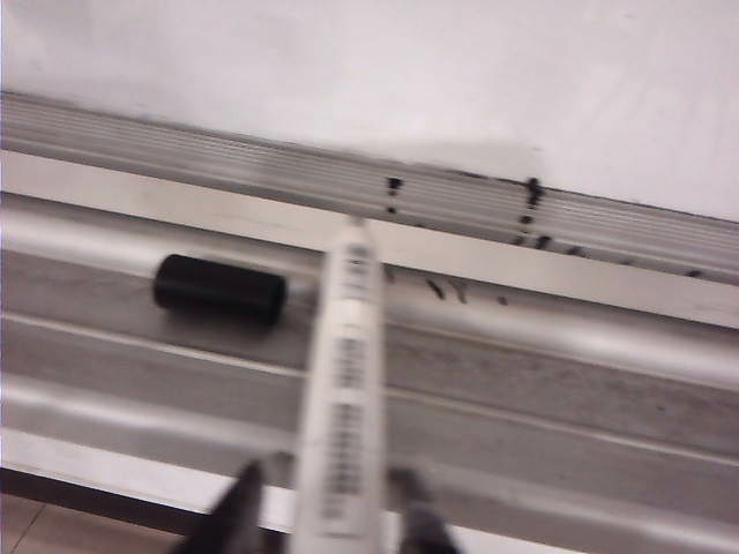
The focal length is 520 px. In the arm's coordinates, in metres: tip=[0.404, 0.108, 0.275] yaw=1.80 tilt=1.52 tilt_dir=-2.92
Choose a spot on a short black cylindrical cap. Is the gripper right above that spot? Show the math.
Short black cylindrical cap: at (188, 283)
Where the gripper would land: (327, 479)
Gap right in the picture ≈ -0.041 m
Gap up in the picture ≈ 0.054 m
Picture right, in the arm's axes = (cos(yaw), sin(yaw)) = (cos(1.80), sin(1.80)) = (-0.227, 0.974)
Picture up, in the arm's axes = (-sin(yaw), cos(yaw)) = (-0.974, -0.227)
Move = gap right · picture right + gap up · picture up = -0.041 · (-0.227, 0.974) + 0.054 · (-0.974, -0.227) = (-0.043, -0.052) m
Target = tip + move = (0.404, 0.108) + (-0.043, -0.052) = (0.361, 0.056) m
Distance to move = √((-0.043)² + (-0.052)²) = 0.067 m
Lined up (within 0.02 m)? 0.067 ≥ 0.02, so no
